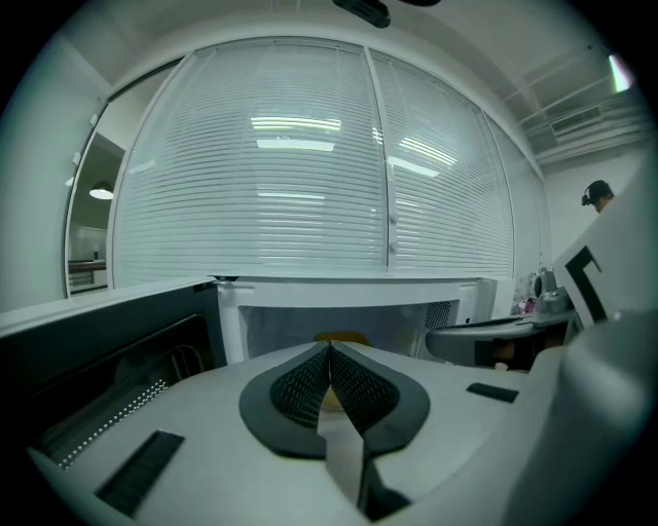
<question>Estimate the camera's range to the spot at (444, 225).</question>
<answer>About 53.2 cm</answer>
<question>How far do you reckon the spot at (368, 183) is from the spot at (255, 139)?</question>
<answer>About 41.8 cm</answer>
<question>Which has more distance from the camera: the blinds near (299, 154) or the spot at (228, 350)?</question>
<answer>The blinds near (299, 154)</answer>
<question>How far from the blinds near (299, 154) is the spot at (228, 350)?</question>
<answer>About 54.6 cm</answer>
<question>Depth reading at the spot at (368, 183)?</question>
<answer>About 47.7 cm</answer>
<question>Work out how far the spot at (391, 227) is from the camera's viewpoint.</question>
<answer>About 48.3 cm</answer>
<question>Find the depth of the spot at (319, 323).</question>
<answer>About 41.9 cm</answer>
